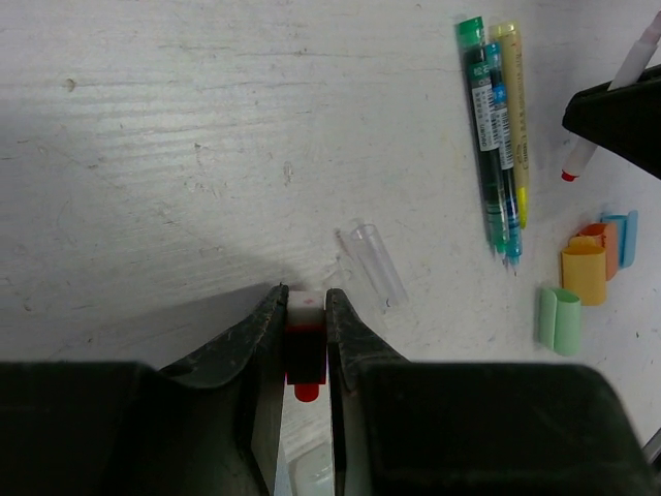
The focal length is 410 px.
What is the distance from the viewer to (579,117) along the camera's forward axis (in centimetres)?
19.9

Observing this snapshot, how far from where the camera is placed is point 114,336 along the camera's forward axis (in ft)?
0.404

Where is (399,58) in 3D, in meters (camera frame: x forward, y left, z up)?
(0.166, -0.032, 0.080)

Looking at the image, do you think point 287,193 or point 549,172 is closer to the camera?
point 287,193

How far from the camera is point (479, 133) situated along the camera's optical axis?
195mm

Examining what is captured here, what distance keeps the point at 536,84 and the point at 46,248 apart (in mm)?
242

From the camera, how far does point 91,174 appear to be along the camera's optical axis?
0.371 ft

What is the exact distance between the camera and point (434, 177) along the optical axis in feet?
0.619

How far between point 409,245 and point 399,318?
35 millimetres

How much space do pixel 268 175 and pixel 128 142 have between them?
0.046m

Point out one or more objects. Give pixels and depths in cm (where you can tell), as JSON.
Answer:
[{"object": "red pen cap", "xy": [305, 341], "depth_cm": 12.8}, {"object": "clear tube cap", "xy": [377, 264]}, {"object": "loose caps", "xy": [584, 274], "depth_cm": 25.9}]

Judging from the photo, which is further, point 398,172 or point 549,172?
point 549,172

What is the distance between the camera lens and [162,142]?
0.122m

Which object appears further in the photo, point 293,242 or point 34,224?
point 293,242

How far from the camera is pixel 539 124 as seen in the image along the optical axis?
0.229m

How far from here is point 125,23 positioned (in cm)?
11.1

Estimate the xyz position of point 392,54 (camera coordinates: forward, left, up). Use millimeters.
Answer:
(164, -29, 80)

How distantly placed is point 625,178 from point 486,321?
17.8 centimetres
